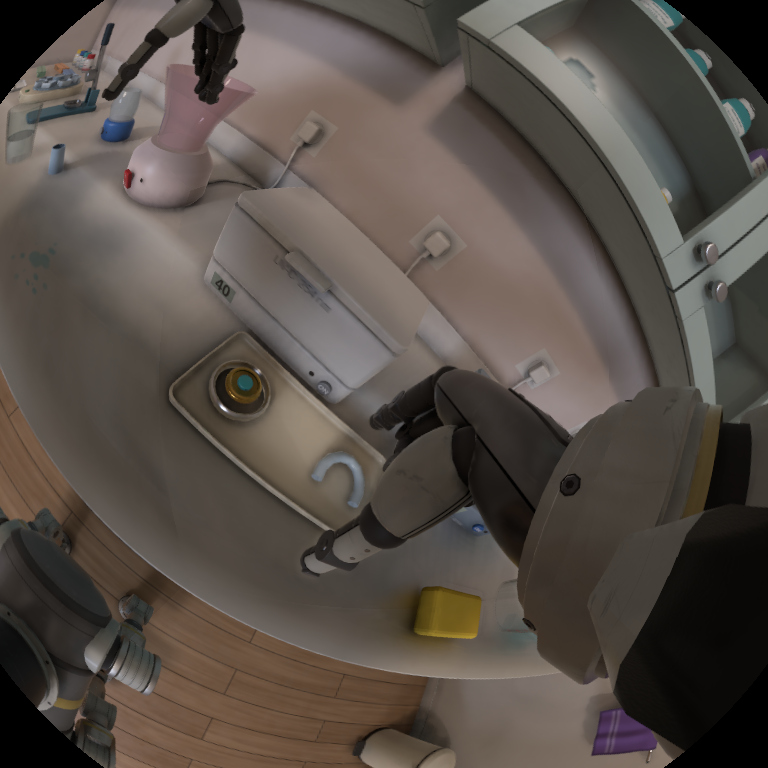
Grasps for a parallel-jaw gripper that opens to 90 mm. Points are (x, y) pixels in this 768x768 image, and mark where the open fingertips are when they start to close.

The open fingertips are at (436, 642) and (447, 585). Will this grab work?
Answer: Yes

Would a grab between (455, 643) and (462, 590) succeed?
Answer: Yes

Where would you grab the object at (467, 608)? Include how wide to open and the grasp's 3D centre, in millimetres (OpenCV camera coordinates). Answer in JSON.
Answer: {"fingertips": [[438, 643], [448, 585]], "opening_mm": 85, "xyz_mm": [77, 295, 278]}

